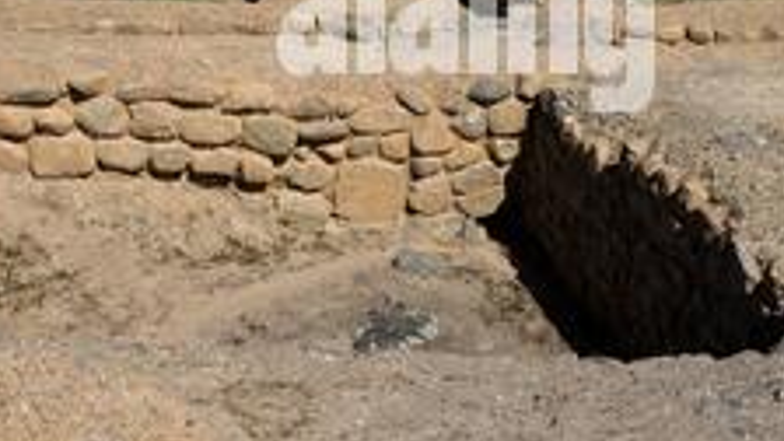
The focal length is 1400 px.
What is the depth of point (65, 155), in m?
8.430
